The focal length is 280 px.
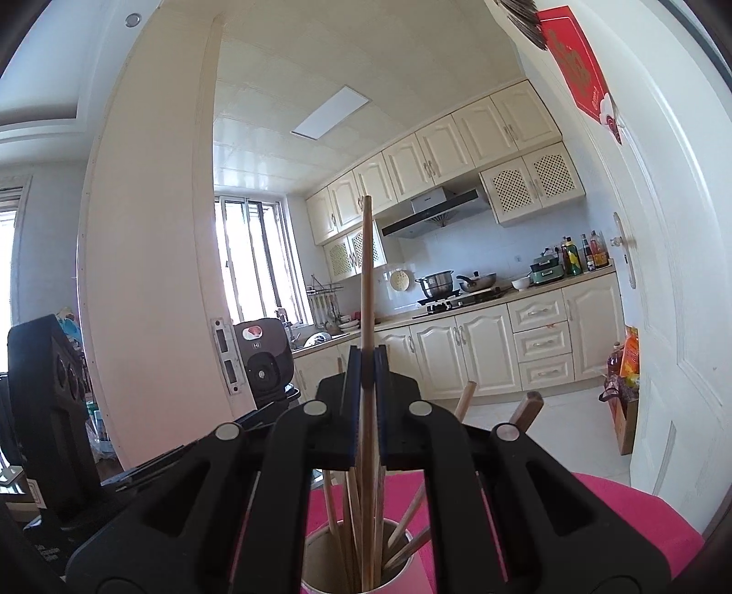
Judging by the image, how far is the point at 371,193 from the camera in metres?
2.499

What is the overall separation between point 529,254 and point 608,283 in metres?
0.785

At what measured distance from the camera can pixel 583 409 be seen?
3.866ft

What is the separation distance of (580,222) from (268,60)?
2357 millimetres

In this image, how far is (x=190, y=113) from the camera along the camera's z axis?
465 millimetres

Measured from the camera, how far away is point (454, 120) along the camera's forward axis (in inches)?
75.68

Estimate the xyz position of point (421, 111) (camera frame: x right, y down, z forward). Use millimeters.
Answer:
(416, -1338, 1915)

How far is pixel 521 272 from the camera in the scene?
2.054 metres

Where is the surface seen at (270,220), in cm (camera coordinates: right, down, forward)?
(-103.2, -63.7, 281.7)

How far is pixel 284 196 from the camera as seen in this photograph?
111.93 inches

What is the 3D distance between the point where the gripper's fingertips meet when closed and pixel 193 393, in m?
0.410

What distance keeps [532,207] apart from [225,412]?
6.942ft

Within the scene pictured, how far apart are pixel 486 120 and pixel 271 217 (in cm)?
227.8

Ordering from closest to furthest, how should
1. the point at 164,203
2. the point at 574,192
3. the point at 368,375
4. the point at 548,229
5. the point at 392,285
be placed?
1. the point at 368,375
2. the point at 164,203
3. the point at 574,192
4. the point at 548,229
5. the point at 392,285

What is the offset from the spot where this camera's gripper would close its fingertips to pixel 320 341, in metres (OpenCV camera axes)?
(-0.390, 0.450, 2.109)

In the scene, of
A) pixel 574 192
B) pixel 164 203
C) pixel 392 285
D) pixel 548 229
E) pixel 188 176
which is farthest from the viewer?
pixel 392 285

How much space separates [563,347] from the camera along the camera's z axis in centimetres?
148.8

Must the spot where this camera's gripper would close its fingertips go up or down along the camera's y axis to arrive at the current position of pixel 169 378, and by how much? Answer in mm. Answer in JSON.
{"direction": "down", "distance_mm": 120}

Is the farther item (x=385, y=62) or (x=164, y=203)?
(x=385, y=62)

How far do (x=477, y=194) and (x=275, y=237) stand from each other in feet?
6.541

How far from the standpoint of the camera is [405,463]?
0.217 ft

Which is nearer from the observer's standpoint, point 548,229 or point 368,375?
point 368,375

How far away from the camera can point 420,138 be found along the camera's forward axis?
2.127 metres

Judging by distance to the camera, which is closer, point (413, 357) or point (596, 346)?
point (596, 346)

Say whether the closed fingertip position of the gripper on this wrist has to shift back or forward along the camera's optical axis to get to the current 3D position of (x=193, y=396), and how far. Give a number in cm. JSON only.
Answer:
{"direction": "forward", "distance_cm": 24.4}

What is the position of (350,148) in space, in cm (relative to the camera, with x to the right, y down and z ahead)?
(-15.5, -116.1, 228.3)

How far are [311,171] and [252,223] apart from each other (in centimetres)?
77.8
